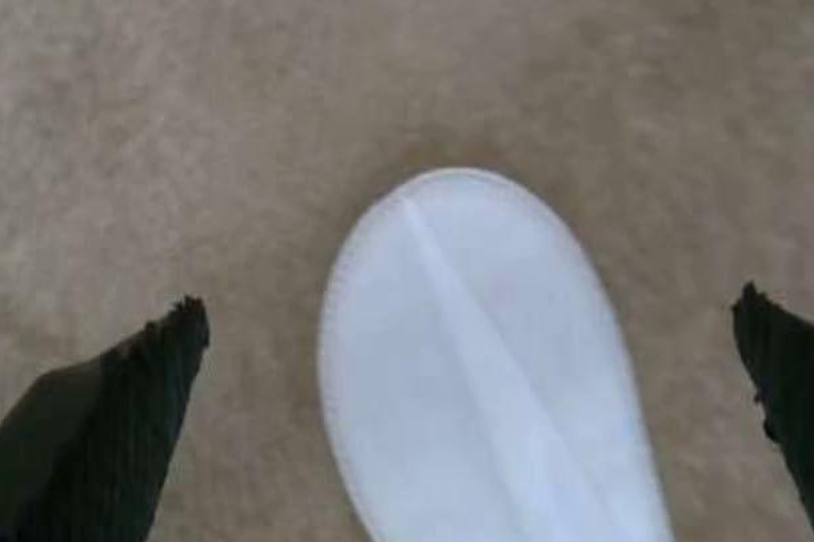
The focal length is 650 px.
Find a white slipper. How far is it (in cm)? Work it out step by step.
Position in the image: (475, 378)
Opposite edges: (361, 516), (648, 438)
Size in the image = sqrt((648 - 361)**2 + (516 - 438)**2) = 297 px
Physical size ~ 11.7 cm
Distance = focal length * physical size / size in the image = 650 * 11.7 / 297 = 25.6 cm
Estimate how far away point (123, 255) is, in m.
0.254
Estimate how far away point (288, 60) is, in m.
0.246
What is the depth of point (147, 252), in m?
0.254
